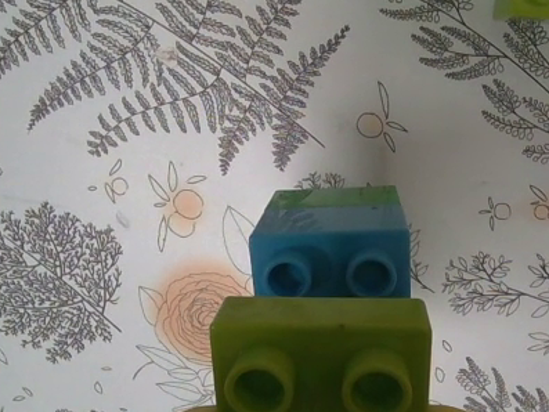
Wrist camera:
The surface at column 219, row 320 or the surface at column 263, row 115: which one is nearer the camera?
The surface at column 219, row 320

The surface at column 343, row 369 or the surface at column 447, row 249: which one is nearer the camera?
The surface at column 343, row 369

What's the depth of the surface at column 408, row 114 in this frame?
6.7 in

